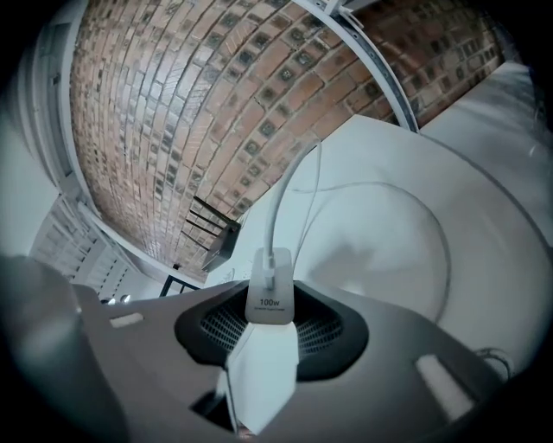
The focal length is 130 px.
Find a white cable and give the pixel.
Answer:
(272, 210)

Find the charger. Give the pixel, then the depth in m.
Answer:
(270, 298), 0.091 m

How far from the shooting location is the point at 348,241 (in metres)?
0.143

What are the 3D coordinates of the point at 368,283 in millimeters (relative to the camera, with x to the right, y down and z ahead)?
(89, 63, 102)

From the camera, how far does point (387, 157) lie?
0.147 m

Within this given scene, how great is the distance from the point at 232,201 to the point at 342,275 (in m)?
0.531

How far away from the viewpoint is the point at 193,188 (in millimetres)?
531

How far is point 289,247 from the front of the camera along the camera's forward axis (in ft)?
0.725

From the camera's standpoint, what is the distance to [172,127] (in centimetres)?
33.9

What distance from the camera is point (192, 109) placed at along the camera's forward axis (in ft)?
0.987

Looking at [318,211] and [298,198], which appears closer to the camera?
[318,211]

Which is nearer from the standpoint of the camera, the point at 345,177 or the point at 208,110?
the point at 345,177

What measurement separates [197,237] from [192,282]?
3.066ft

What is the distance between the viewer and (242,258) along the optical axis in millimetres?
346

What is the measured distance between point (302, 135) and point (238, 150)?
21.4 cm

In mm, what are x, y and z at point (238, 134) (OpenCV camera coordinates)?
(-119, -263, 362)

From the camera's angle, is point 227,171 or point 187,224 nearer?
point 227,171

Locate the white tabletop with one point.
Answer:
(460, 195)

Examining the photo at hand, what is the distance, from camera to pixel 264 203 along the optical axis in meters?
0.445

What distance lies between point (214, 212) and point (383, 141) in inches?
20.35
